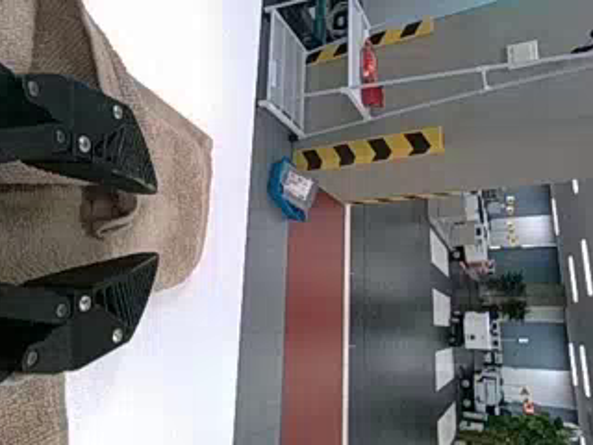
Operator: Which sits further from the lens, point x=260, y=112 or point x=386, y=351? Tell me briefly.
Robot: Point x=386, y=351, by depth.
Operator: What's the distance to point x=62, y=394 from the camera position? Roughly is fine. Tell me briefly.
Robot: Looks like 0.2 m.
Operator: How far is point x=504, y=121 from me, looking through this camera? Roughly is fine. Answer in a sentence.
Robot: It's roughly 1.8 m from the lens.
